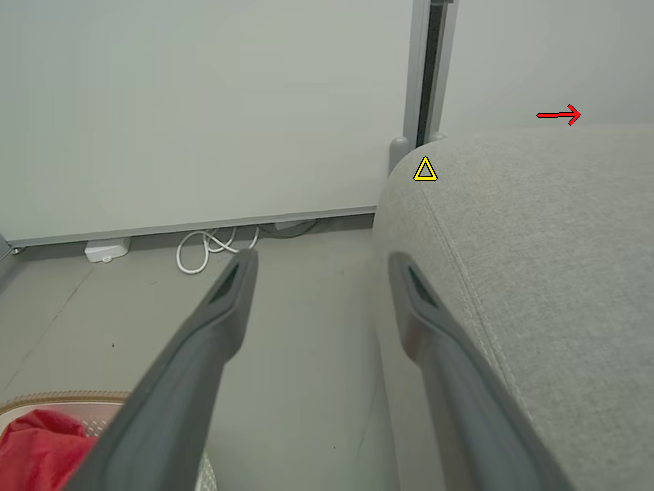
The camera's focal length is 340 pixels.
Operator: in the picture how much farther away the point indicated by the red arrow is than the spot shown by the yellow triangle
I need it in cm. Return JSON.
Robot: {"estimate_cm": 29.4}
